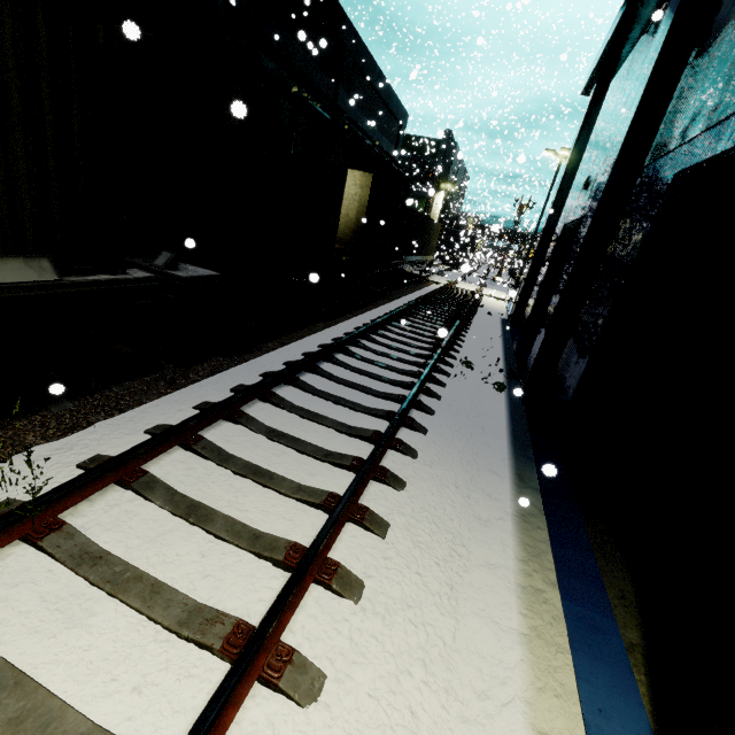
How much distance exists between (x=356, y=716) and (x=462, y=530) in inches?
85.7

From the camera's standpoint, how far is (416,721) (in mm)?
2381

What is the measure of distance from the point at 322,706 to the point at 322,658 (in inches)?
10.8

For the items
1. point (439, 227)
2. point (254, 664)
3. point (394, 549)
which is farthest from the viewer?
point (439, 227)

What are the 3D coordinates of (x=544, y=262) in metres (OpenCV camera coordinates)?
(7.89, -4.67, 16.34)

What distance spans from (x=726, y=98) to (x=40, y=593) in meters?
8.69

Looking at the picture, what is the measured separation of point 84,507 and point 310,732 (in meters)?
2.56

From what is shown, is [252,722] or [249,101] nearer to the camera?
[252,722]

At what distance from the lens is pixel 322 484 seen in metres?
4.15

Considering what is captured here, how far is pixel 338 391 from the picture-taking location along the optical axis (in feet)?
21.6

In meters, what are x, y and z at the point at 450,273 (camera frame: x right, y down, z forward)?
(9.13, -10.26, 40.28)

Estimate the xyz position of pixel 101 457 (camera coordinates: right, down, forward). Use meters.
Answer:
(-2.70, 0.92, 3.73)

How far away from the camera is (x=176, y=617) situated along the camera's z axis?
100 inches

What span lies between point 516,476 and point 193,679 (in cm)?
458

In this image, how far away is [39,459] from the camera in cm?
371

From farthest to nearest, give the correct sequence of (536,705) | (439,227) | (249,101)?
(439,227)
(249,101)
(536,705)

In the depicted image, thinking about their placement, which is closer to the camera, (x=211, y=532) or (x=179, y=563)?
(x=179, y=563)

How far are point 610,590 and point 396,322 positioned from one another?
31.5 ft

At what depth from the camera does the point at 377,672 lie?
252cm

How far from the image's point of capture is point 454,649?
9.53 ft

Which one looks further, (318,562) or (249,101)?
(249,101)

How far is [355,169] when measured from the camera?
51.0 feet

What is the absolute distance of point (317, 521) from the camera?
363 centimetres
